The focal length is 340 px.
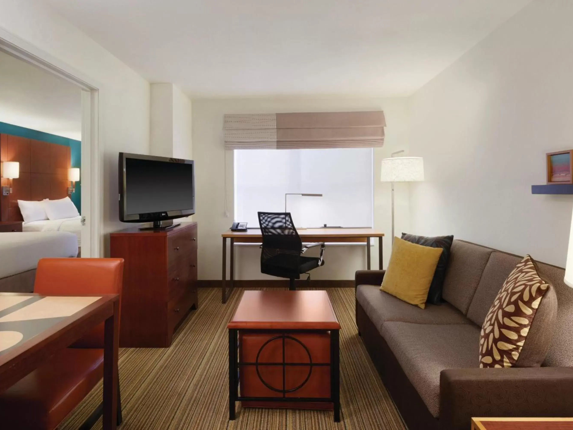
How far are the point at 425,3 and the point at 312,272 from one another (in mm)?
3134

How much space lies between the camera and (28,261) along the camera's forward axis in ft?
9.35

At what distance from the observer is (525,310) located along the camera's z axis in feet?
4.16

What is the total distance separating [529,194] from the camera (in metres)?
2.10

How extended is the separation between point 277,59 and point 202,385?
2.65 meters

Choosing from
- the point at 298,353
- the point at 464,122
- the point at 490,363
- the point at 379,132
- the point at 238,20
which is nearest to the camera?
the point at 490,363

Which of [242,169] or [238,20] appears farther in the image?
[242,169]

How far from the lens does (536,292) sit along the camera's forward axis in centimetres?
127

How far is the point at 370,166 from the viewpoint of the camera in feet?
14.5

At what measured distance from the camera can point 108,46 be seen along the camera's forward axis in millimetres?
2852

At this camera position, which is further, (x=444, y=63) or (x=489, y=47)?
(x=444, y=63)

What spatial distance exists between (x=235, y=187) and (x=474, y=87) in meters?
2.89

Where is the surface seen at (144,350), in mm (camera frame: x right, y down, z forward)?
(-1102, 1061, 2735)

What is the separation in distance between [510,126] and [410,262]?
1143mm

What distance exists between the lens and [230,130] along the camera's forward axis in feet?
14.2

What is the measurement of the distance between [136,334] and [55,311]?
1562 mm

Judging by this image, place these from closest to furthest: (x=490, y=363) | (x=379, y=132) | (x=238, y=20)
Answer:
(x=490, y=363), (x=238, y=20), (x=379, y=132)

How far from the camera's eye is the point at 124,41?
2735mm

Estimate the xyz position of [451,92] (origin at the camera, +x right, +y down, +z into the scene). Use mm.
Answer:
(1519, -1129, 3112)

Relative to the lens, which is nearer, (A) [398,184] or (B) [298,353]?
(B) [298,353]

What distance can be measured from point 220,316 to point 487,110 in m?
2.97

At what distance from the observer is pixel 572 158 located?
175cm

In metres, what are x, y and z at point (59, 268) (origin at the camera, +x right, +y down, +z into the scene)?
(-1.17, 0.28, 1.82)
